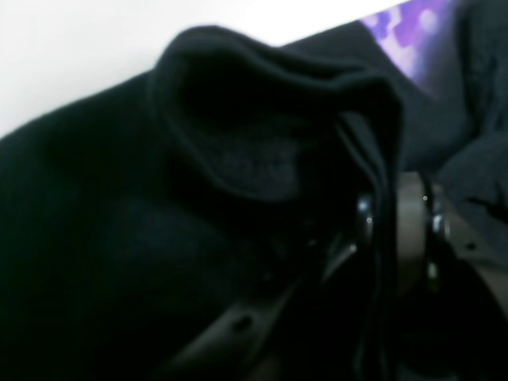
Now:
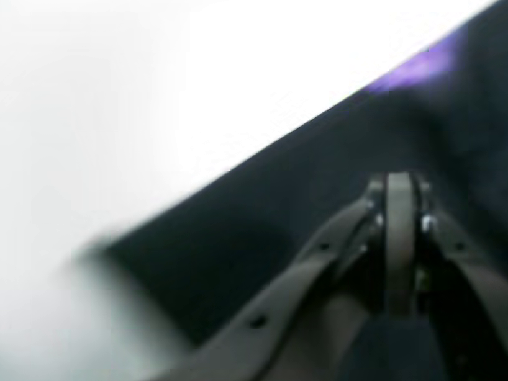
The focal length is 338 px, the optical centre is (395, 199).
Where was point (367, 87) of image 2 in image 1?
[334, 31]
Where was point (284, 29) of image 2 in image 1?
out of view
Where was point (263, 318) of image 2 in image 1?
on the gripper
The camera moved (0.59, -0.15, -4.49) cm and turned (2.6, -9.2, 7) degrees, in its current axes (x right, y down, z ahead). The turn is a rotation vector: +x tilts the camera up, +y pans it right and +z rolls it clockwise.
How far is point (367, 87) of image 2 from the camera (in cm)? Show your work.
Match in image 1: (334, 31)
Lens distortion: small
Without the rotation = (334, 31) rotated by (-2.6, 9.2, -7) degrees = (371, 58)
Disparity in y = 58 − 87 = -29 px
Pixels from centre = 58 − 199 = -141 px
Depth = (focal length × move down − pixels from centre × move ahead) / disparity = (338 × (-0.15) − (-141) × (-4.49)) / (-29) = (-50.7 − 633.09) / (-29) = -683.79 / (-29) = 23.6 cm
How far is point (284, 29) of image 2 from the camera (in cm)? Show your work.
Match in image 1: out of view, so can't triangulate
Depth by eye ≈ 21.9 cm
